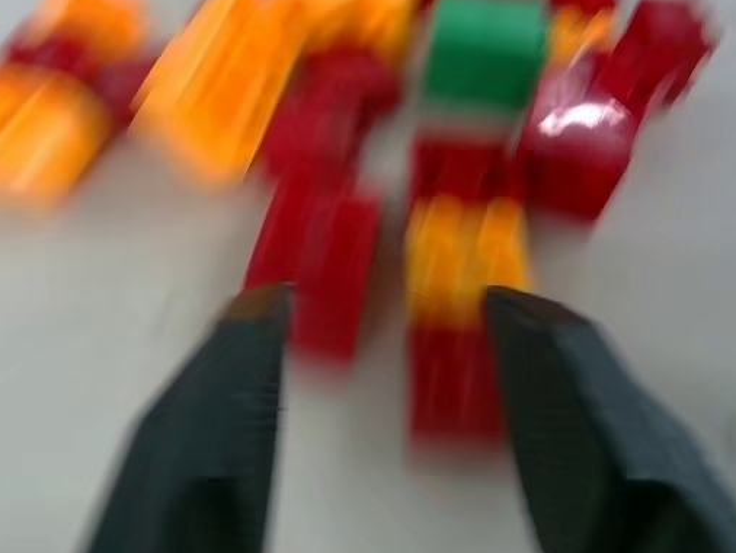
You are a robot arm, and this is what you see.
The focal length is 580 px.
How far off is point (547, 144) from whoever took this picture?
a) 41 mm
b) 83 mm
c) 169 mm

c)

So how far away from us is point (418, 6) in this picture?
a) 225 mm
b) 367 mm

a)

Which of these two is further from the camera: point (438, 188), point (117, 64)?
a) point (438, 188)
b) point (117, 64)

b)

